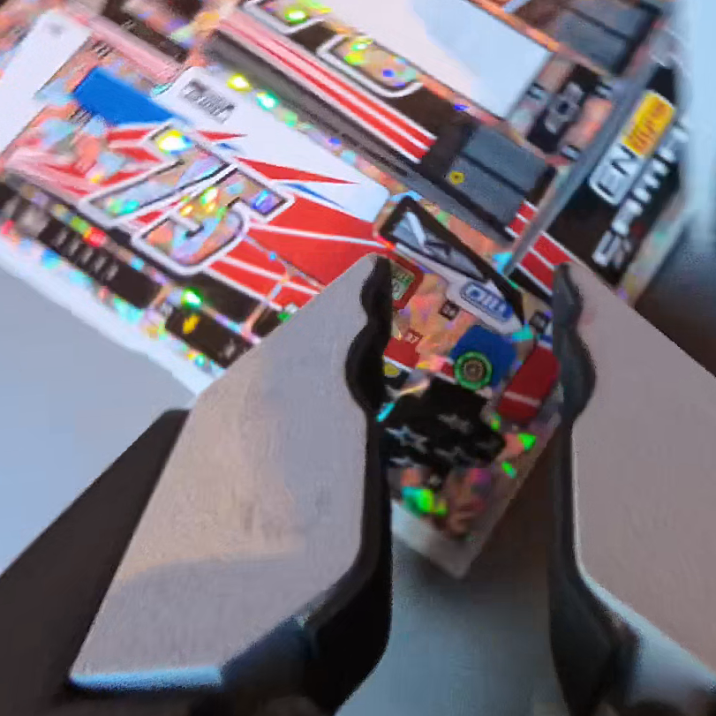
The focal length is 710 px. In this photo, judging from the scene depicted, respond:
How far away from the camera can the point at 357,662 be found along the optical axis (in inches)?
3.04

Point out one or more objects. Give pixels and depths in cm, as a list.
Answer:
- shiny sticker sheet (315, 37): 16.8 cm

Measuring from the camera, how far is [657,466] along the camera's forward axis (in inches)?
3.18

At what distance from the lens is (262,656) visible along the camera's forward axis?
68 mm

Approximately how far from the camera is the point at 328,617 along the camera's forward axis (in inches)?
2.79

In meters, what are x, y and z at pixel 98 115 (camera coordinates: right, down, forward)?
(-0.055, -0.054, 0.169)

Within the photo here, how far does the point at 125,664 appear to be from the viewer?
2.75 inches

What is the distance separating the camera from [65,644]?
7.2 cm

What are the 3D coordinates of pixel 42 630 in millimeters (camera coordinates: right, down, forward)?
(-29, 26, 74)

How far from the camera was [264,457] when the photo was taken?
90 mm

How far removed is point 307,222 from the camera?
16.0cm
